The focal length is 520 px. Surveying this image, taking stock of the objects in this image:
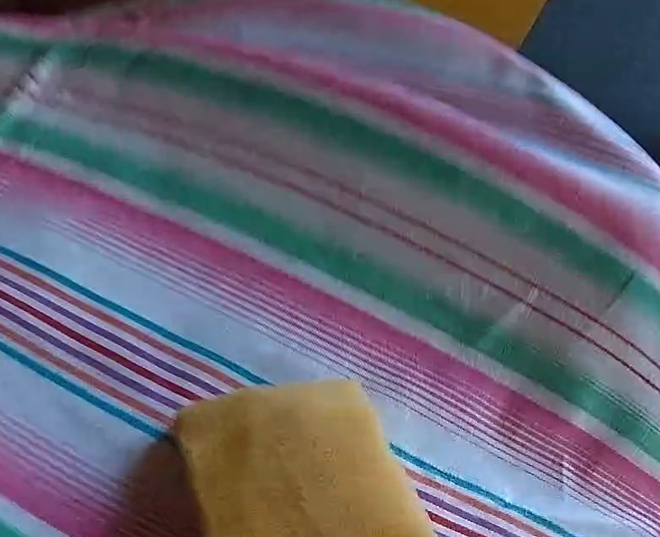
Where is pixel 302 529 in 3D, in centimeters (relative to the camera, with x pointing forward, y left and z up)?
(11.4, 0.6, -6.2)

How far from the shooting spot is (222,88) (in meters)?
0.20

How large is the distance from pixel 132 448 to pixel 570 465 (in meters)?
0.16

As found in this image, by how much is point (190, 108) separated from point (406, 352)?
4.98 inches

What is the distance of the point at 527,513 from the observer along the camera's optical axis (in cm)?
16.2

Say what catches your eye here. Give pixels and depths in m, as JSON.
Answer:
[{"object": "yellow sponge", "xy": [304, 513], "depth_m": 0.116}]

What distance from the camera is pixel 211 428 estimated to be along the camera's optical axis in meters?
0.13

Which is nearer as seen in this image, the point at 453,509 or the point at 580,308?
the point at 453,509

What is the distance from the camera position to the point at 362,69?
0.693ft

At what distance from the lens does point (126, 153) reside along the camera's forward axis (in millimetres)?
192

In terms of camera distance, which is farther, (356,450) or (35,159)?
(35,159)

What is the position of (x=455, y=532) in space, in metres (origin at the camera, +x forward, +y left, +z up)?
(0.153, -0.044, -0.085)

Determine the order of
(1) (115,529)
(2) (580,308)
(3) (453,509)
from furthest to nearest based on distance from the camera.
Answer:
(2) (580,308), (3) (453,509), (1) (115,529)

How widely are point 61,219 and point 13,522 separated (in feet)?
0.36

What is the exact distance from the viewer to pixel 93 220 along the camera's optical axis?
177 millimetres

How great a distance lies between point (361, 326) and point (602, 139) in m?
0.14

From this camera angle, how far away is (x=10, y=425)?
132 millimetres

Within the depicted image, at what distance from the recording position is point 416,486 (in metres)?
0.16
